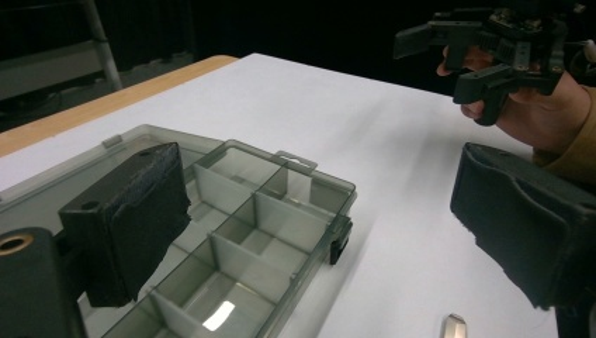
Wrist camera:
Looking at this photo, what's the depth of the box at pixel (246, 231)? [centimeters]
About 24.5 centimeters.
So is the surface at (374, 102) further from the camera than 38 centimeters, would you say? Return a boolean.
True
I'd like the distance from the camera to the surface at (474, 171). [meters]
About 0.084 meters.
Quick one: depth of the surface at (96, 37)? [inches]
Depth: 61.9 inches.
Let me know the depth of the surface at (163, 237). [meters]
It's about 0.082 meters away.
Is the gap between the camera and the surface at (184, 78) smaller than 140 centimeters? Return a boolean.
True
